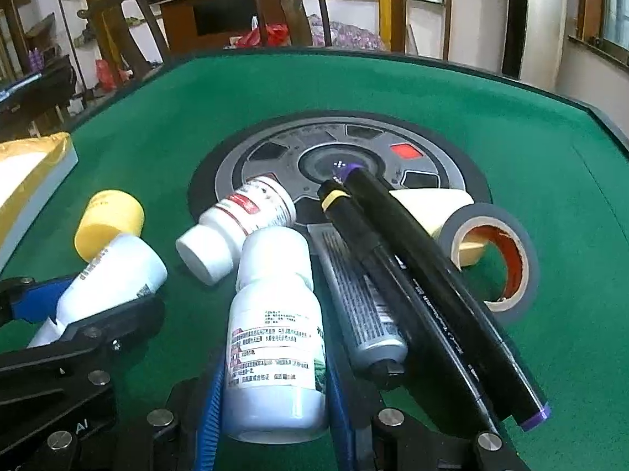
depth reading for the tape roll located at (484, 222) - 0.140m
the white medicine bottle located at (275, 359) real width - 0.031m
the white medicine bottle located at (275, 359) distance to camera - 0.098m
